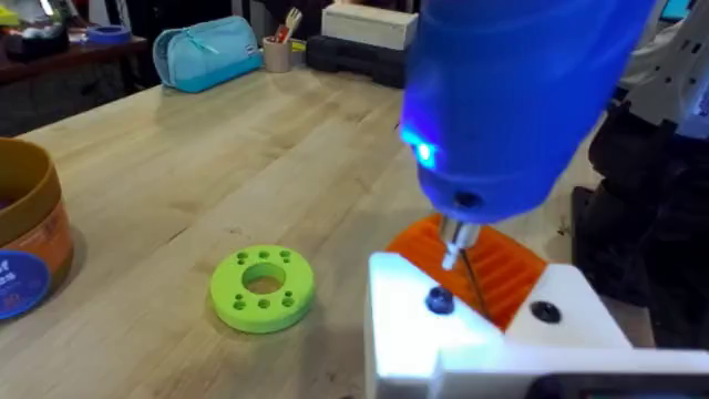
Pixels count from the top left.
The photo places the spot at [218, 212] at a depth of 454 mm.
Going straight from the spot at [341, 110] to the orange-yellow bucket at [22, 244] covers 514 mm.
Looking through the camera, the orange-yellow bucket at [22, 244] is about 302 mm away.
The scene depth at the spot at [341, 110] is 718 mm.
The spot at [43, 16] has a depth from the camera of 1103 mm.
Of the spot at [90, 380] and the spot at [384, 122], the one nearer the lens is the spot at [90, 380].
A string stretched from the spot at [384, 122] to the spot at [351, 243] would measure 322 mm.
